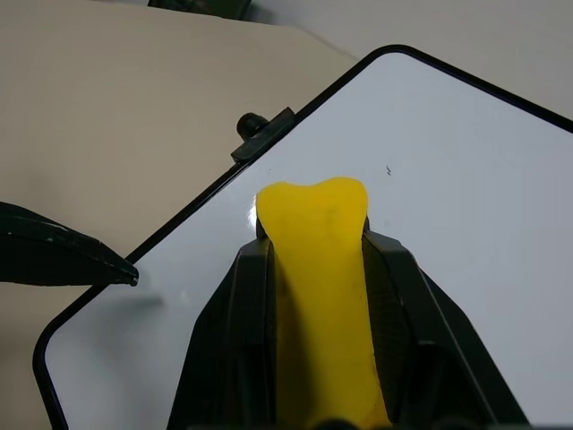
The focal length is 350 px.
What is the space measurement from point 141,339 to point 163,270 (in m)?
0.024

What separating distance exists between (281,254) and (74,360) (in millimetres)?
82

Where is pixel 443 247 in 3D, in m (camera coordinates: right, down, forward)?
(0.052, 0.011, 0.113)

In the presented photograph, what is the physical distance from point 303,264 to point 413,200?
0.169 ft

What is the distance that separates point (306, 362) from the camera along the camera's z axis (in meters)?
0.086

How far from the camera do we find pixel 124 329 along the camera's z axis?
0.391 ft

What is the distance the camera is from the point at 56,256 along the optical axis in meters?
0.108

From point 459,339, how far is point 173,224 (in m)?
0.105

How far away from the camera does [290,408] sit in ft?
0.276

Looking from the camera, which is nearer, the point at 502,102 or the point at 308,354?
the point at 308,354

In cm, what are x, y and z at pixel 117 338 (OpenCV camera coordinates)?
(-5.5, 4.2, 11.8)

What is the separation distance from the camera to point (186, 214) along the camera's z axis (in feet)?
0.445

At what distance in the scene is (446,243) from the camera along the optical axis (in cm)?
11.4

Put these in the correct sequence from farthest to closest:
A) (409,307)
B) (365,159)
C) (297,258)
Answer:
(365,159) > (297,258) > (409,307)

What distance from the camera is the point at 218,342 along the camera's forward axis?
6.4 cm

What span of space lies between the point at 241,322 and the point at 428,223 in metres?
0.080

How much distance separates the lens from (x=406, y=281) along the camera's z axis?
0.233ft

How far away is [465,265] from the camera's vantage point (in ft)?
0.360

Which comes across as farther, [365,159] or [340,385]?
[365,159]

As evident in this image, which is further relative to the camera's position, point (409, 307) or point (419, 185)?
point (419, 185)

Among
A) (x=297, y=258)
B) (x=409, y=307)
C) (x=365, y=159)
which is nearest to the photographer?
(x=409, y=307)

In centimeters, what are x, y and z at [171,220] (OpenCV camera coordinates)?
(-4.3, 0.2, 13.6)

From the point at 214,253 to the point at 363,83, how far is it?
3.64 inches
